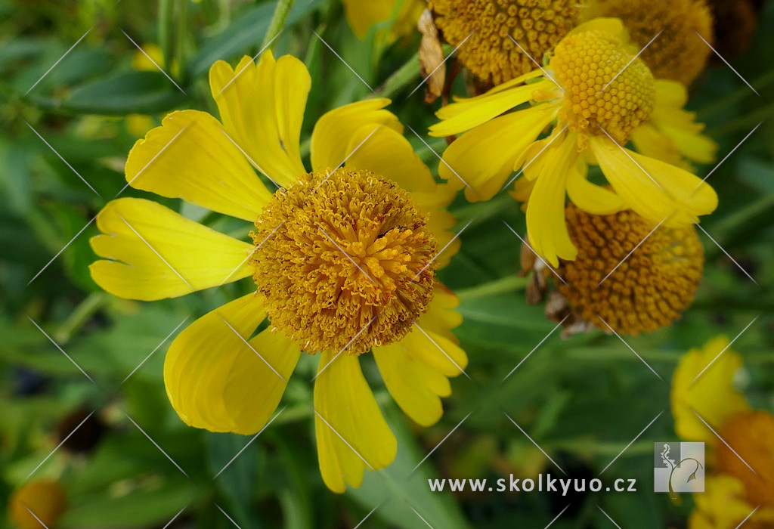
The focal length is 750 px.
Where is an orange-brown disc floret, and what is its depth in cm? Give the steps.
Pixel: (344, 261)
Endpoints: (285, 190), (402, 335)
Apparent span = sqrt((402 - 285)**2 + (335 - 190)**2) = 186 px
True span ~ 2.0 cm
Depth = focal length * true span / apparent span = 750 * 2.0 / 186 = 8.1 cm
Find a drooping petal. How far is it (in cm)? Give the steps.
Pixel: (162, 252)
Endpoints: (91, 242), (249, 264)
Apparent span = sqrt((249 - 91)**2 + (264 - 242)**2) = 160 px
True span ~ 1.7 cm
Depth = focal length * true span / apparent span = 750 * 1.7 / 160 = 8.0 cm
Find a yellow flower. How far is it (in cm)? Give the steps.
Pixel: (295, 261)
Endpoints: (212, 69), (394, 456)
Apparent span = sqrt((394 - 212)**2 + (456 - 69)**2) = 428 px
True span ~ 4.7 cm
Depth = focal length * true span / apparent span = 750 * 4.7 / 428 = 8.2 cm
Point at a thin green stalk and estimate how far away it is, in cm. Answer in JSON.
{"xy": [493, 288], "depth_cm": 9.5}
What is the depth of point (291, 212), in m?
0.080
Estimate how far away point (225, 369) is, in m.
0.082
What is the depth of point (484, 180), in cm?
8.3
